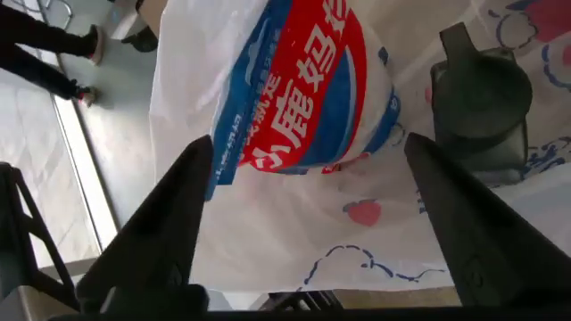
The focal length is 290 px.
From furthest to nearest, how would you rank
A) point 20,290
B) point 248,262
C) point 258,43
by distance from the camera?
point 20,290, point 248,262, point 258,43

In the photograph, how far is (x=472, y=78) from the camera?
0.148 meters

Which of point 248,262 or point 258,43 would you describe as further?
point 248,262

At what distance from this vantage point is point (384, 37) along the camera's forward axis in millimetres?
237

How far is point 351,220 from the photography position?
23.2 cm

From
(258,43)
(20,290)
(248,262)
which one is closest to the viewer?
(258,43)

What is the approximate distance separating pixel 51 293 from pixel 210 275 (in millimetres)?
255

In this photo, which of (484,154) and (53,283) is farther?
(53,283)

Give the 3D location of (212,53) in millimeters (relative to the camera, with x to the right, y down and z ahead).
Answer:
(-33, -48, 134)

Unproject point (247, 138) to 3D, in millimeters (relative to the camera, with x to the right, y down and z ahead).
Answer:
(-18, -10, 138)

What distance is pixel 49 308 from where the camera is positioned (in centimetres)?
31.3

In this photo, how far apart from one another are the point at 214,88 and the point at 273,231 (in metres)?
0.131

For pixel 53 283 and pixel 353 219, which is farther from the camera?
pixel 53 283

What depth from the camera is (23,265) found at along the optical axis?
0.329 metres

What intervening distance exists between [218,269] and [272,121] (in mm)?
125

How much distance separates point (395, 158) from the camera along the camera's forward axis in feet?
0.749

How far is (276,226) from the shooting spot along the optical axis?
23.3 centimetres

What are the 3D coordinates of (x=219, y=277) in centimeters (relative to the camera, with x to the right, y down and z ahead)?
(-4.6, 8.3, 20.2)

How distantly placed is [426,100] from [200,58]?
17.0 centimetres

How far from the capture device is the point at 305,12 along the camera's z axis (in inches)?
4.86

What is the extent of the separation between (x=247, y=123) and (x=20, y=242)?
1.258 ft

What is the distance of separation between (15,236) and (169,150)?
333mm

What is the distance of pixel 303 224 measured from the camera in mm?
237
